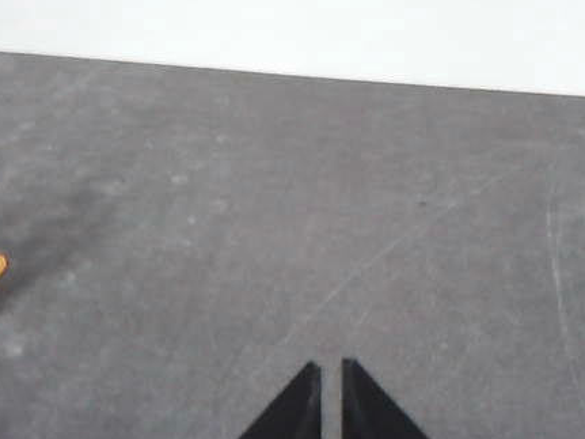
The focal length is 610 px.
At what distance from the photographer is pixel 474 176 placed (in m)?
0.503

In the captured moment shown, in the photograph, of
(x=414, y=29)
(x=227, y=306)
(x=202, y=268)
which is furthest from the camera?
(x=414, y=29)

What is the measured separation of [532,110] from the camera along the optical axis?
645mm

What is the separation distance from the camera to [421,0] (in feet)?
2.132

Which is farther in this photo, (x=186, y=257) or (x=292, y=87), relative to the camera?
(x=292, y=87)

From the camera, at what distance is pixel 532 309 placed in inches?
13.80

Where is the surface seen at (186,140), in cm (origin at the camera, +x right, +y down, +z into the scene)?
(-9.1, -6.8, 53.8)

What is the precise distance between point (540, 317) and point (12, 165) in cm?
39.2

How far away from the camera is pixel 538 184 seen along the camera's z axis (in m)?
0.493

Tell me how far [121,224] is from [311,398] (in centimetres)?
33.3

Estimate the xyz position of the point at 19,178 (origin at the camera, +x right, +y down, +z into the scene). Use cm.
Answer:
(-19.9, -3.0, 46.4)

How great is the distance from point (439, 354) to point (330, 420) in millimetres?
75

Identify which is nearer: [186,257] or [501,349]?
[501,349]

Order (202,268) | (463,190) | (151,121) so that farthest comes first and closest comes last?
(151,121), (463,190), (202,268)

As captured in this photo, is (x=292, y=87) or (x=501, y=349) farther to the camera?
(x=292, y=87)

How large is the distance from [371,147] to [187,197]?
18.0 centimetres

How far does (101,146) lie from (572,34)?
19.49 inches

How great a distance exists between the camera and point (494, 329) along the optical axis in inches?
13.17

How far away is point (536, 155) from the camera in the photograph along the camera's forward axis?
543 mm

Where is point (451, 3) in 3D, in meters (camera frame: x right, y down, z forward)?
(0.168, -0.229, 0.648)

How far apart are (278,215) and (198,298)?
107mm

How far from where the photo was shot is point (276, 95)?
64.7 cm

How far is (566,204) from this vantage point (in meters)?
0.464
